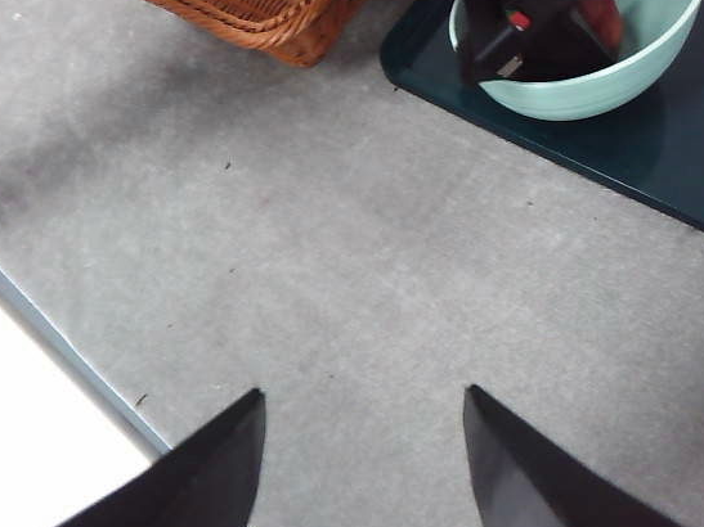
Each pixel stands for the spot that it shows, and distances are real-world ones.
**Question:** how far is it the spot at pixel column 18, row 345 to the spot at pixel column 75, row 382
**Answer:** 0.057 m

**Question:** How far does the spot at pixel column 225, row 64 sit from the spot at pixel column 500, row 39?
**Answer:** 0.240 m

**Question:** closer one? the spot at pixel column 18, row 345 / the spot at pixel column 582, row 355
**Answer:** the spot at pixel column 582, row 355

**Question:** Please tell me the depth of the spot at pixel column 500, row 39 as seen from the camera.
**Answer:** 0.254 m

